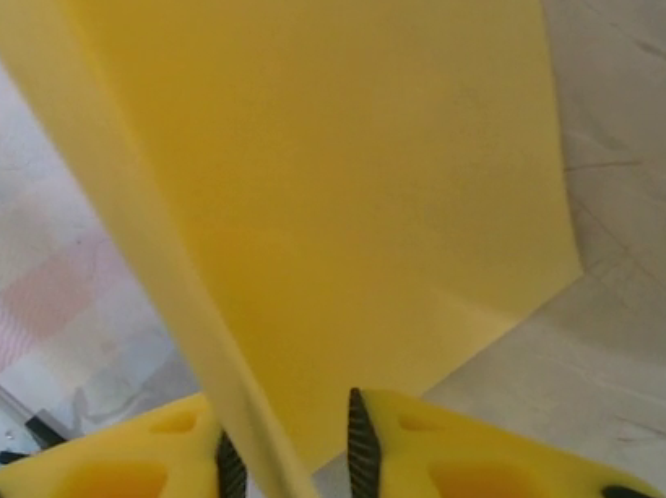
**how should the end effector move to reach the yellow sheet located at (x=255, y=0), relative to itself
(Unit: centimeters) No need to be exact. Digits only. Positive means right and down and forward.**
[-1, -5, +3]

